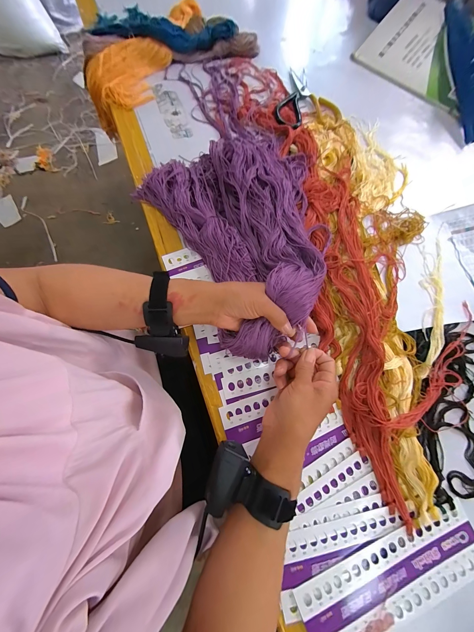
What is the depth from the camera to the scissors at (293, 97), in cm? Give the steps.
Opposite edges: (302, 69), (285, 125)
Physical size parallel to the image plane ≈ 12.7 cm
Size in pixels = √((302 - 285)² + (125 - 69)²) = 59 px
Focal length ≈ 240 px
Depth = focal length · physical size / size in pixels = 240 · 12.7 / 59 = 51.7 cm
